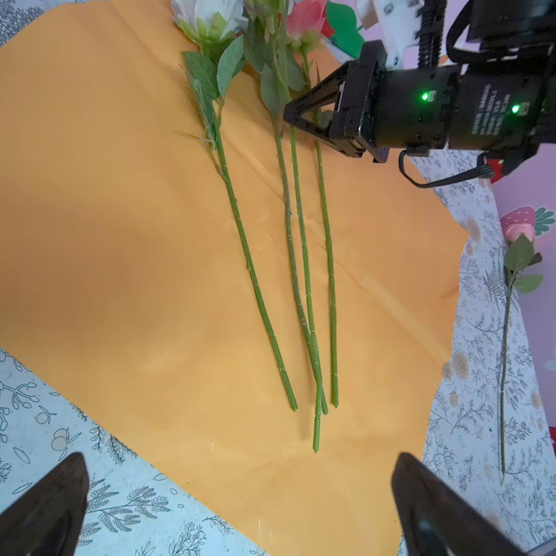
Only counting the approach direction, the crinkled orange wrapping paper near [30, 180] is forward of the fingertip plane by 19.2 cm.
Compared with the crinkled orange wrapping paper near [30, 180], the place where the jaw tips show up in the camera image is lower.
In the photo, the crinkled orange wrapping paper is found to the left of the gripper.
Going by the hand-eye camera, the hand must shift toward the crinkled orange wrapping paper up.
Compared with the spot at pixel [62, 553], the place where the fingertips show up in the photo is higher.
